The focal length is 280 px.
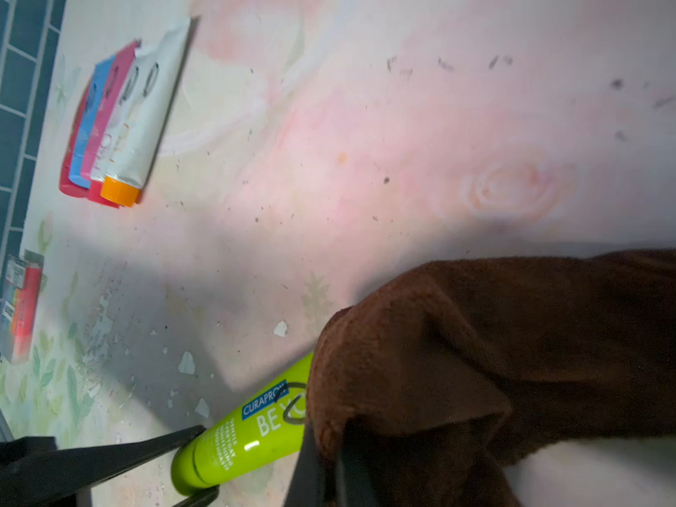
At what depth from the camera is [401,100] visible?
0.161m

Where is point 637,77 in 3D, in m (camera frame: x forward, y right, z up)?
(0.117, 0.113, 0.062)

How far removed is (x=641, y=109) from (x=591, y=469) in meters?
0.127

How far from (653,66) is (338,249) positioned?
144 mm

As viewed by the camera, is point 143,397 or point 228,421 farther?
point 143,397

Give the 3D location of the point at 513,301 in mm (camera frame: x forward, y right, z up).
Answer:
(101, 60, -15)

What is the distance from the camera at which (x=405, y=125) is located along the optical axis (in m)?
0.159

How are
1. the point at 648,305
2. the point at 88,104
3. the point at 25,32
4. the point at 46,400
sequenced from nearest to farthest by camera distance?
the point at 648,305
the point at 88,104
the point at 46,400
the point at 25,32

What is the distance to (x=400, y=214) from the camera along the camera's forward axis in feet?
0.510

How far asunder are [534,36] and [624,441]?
0.509ft

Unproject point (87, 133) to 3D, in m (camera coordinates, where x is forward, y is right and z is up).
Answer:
(0.297, -0.275, 0.122)

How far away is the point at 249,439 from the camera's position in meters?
0.136

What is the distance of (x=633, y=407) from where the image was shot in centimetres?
9.7

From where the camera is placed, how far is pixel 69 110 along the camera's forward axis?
1.321ft

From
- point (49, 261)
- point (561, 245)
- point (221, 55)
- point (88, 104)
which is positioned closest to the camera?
point (561, 245)

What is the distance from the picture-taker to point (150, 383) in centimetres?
23.9

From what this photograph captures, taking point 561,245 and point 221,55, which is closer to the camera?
point 561,245

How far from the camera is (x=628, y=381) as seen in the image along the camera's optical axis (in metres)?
0.095

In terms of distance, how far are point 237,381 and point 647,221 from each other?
22.2cm

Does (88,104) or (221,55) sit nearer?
(221,55)

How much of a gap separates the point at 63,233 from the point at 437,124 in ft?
1.592

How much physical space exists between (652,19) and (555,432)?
149 mm

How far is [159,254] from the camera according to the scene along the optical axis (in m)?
0.253
